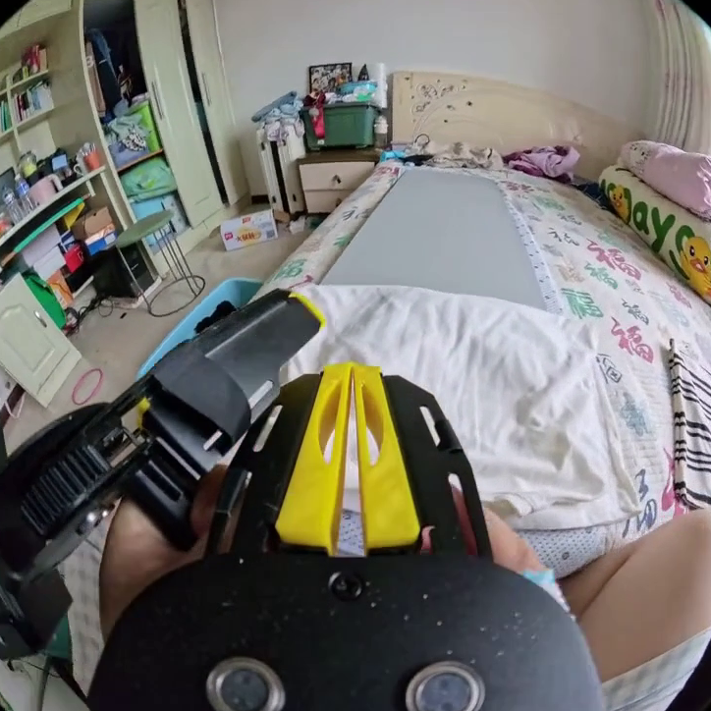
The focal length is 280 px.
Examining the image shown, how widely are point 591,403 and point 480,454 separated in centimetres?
20.0

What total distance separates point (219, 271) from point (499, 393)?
69.07 inches

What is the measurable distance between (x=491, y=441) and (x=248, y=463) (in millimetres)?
294

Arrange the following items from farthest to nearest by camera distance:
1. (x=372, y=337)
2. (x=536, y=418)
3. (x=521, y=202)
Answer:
(x=521, y=202)
(x=372, y=337)
(x=536, y=418)

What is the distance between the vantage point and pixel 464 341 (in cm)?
37.1

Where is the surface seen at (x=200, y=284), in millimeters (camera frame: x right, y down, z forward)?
(-945, -449, 1527)

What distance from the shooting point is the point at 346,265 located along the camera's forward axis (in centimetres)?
57.7

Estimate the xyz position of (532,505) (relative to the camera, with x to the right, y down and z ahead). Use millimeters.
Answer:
(181, 148, 220)

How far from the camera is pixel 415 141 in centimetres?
143.3

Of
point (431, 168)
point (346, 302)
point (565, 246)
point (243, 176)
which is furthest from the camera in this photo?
point (243, 176)

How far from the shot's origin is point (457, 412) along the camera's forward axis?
0.32 meters

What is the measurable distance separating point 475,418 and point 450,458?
10.52 inches

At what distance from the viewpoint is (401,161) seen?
135.6cm

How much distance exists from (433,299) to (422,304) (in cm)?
2.2

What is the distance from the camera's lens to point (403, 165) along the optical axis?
1312 mm

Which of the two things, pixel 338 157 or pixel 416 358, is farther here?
pixel 338 157

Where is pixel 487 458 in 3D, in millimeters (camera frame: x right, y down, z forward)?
(147, 111, 273)

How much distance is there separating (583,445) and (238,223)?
2.05 m

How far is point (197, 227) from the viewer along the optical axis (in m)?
1.92

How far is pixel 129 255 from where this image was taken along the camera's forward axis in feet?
4.43

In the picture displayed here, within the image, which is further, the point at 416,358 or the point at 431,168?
the point at 431,168

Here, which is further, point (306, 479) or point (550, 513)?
point (550, 513)

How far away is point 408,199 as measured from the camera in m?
0.88
